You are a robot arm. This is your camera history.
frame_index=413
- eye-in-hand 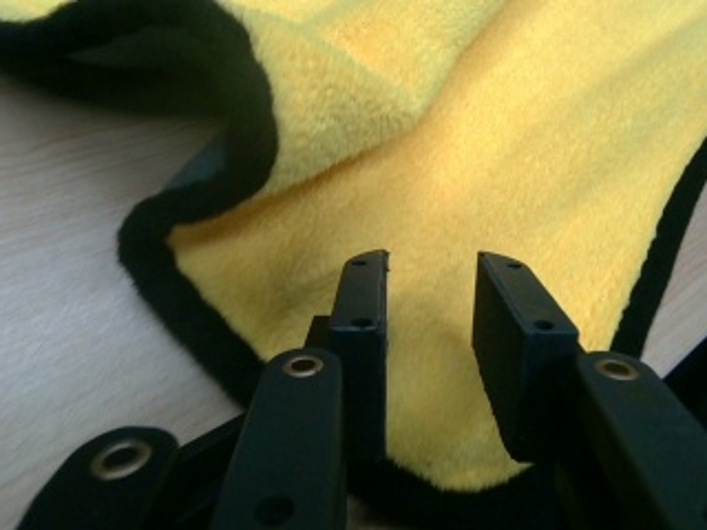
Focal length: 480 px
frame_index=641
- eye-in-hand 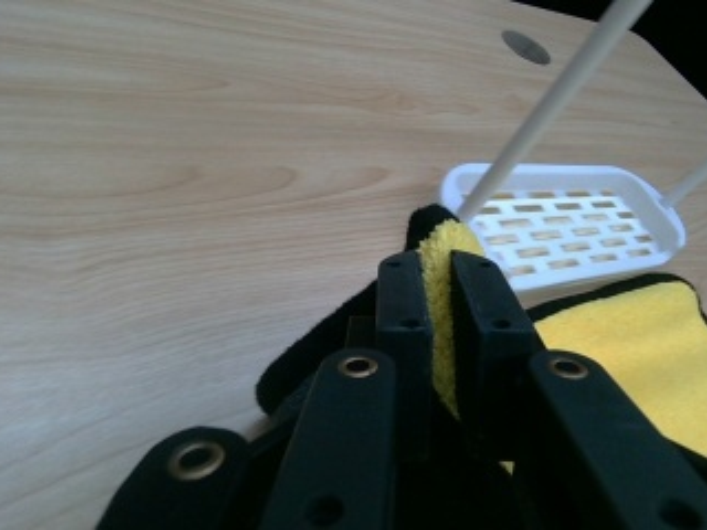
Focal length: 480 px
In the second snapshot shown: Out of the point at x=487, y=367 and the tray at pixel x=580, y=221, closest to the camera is the point at x=487, y=367.
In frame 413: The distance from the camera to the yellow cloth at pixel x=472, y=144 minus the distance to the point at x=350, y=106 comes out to 38 mm.
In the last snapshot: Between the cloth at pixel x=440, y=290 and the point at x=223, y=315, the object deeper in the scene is the point at x=223, y=315.
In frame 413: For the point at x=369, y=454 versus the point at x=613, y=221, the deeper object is the point at x=613, y=221.
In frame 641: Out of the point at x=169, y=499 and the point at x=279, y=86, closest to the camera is the point at x=169, y=499.
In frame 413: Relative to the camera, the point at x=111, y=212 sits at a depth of 116 mm.
